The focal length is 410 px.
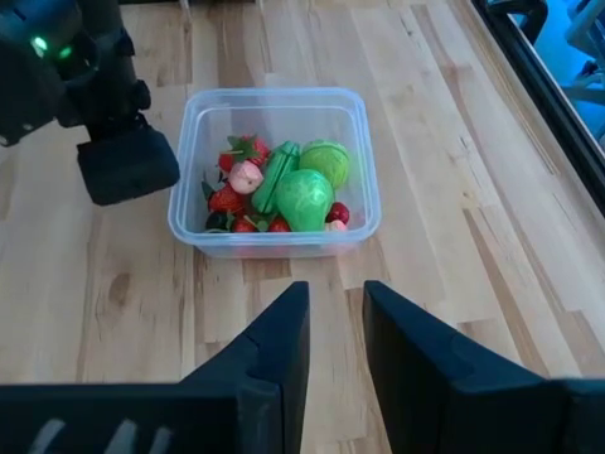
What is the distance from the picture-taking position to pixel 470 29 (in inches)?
22.20

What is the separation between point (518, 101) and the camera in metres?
0.491

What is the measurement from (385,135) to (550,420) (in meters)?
0.446

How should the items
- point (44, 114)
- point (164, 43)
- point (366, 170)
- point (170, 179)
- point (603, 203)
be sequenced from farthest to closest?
point (164, 43) > point (603, 203) > point (366, 170) > point (170, 179) > point (44, 114)

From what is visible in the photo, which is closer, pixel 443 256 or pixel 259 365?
pixel 259 365

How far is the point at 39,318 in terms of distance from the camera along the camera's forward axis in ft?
1.139

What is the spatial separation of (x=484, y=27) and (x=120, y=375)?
61.5cm

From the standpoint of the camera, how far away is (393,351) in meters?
0.079

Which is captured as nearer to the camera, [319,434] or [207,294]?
[319,434]

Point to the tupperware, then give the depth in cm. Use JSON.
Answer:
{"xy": [272, 170], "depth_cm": 38.6}

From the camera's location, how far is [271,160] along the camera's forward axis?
15.61 inches

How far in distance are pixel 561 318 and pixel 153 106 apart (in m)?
0.477

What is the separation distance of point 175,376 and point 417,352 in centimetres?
30.1

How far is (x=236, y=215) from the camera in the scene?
0.381 metres

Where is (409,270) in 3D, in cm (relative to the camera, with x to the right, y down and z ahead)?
(9.8, 4.0, 37.5)

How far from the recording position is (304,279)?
369 millimetres

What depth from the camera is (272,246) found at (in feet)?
1.150

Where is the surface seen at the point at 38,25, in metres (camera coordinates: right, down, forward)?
(-0.120, -0.091, 0.183)
